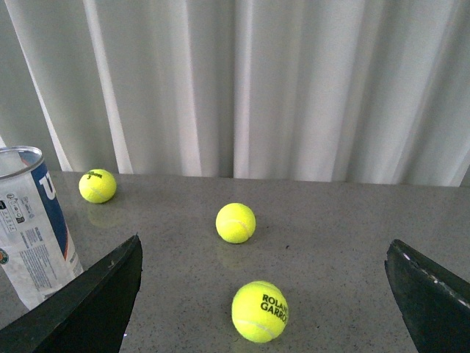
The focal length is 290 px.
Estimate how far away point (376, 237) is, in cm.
52.8
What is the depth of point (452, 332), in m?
0.072
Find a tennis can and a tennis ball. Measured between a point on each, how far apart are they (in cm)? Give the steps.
Tennis can: at (40, 261), depth ≈ 32.3 cm
Tennis ball: at (260, 310), depth ≈ 32.8 cm
Difference across the image ≈ 25.2 cm
Depth difference = 32.8 − 32.3 = 0.5 cm
Distance = √(difference across the image² + depth difference²) = √(25.2² + 0.5²) = 25.2 cm
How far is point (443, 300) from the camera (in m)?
0.075
